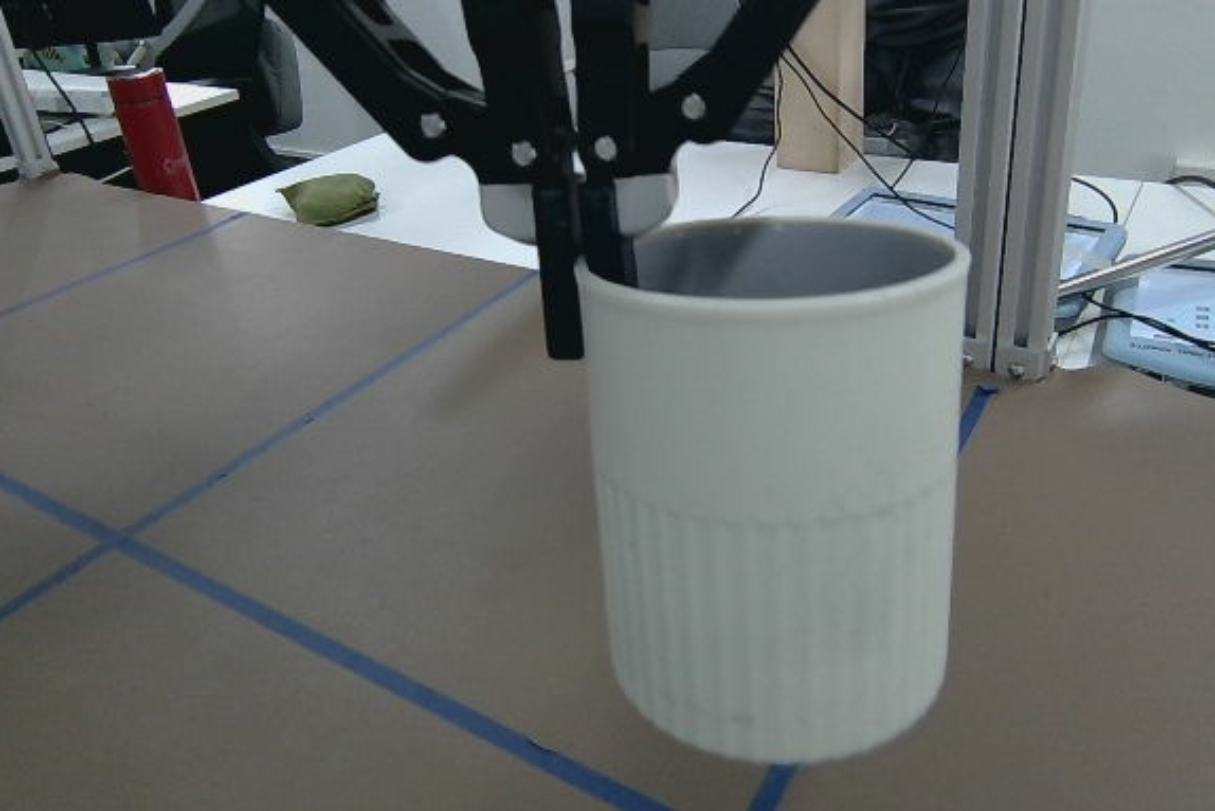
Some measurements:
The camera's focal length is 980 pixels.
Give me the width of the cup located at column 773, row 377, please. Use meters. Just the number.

0.077

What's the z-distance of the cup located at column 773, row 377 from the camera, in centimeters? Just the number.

18.1

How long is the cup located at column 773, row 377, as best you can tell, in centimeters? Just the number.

13.1

